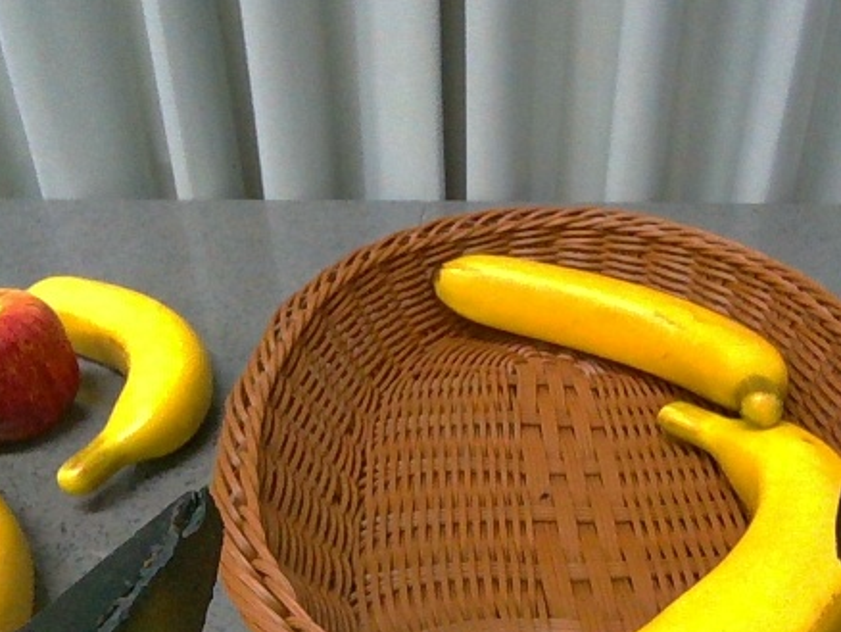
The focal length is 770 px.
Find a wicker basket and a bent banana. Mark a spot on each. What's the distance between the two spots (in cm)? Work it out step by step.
Wicker basket: at (457, 500), depth ≈ 31.1 cm
Bent banana: at (642, 327), depth ≈ 36.3 cm
Offset across the image ≈ 11.3 cm
Depth offset = 36.3 - 31.1 = 5.2 cm
Distance = √(offset across the image² + depth offset²) = √(11.3² + 5.2²) = 12.4 cm
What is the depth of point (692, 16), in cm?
59.4
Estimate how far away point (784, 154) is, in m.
0.624
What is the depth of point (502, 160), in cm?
63.8
